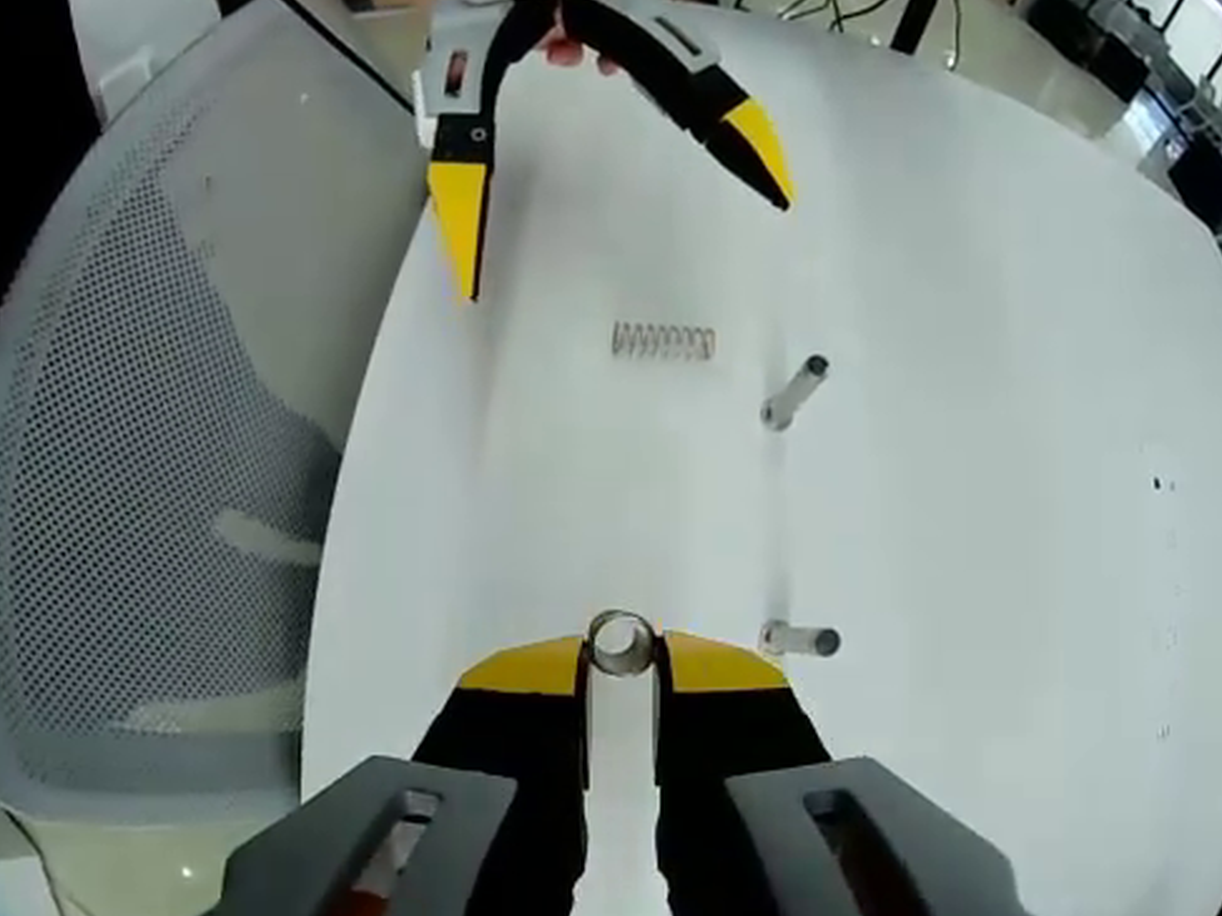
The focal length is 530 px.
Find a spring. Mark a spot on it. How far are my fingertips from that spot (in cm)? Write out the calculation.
Where the fingertips would meet: at (619, 651), depth ≈ 12.5 cm
Spring: at (636, 340), depth ≈ 27.6 cm
Forward = object depth − fingertip depth = 27.6 − 12.5 = 15.1 cm
Right of the fingertips ≈ 1.3 cm
Down from the fingertips ≈ -9.7 cm
Straight-line distance = √(forward² + right² + down²) = √(15.1² + 1.3² + (-9.7)²) = 18.0 cm
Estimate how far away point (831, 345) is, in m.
0.280
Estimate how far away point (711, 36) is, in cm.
41.0
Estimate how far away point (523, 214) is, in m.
0.308
